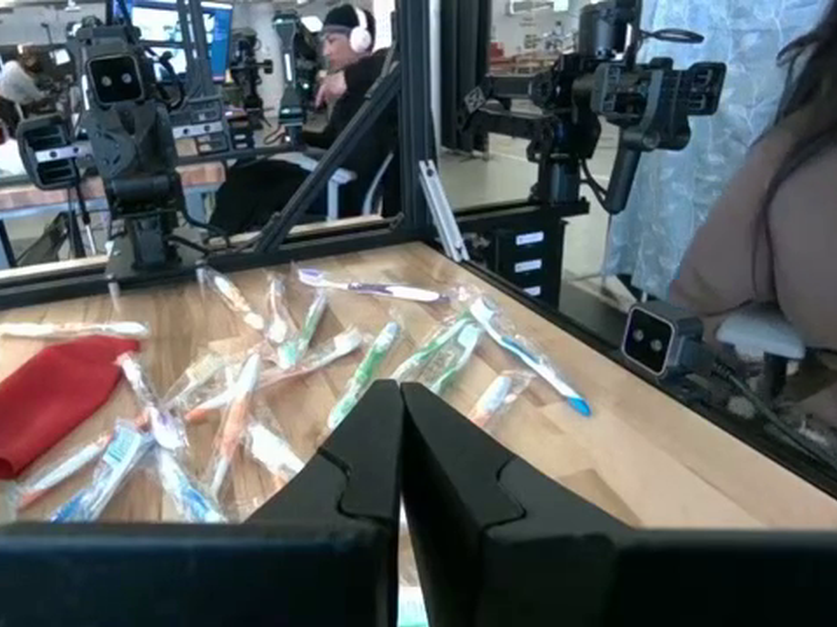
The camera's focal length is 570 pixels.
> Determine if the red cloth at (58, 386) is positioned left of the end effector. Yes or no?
yes
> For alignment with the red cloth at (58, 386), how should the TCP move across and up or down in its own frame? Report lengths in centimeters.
left: 25.4 cm, down: 15.9 cm
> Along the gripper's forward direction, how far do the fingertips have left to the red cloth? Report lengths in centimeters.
roughly 32.8 cm
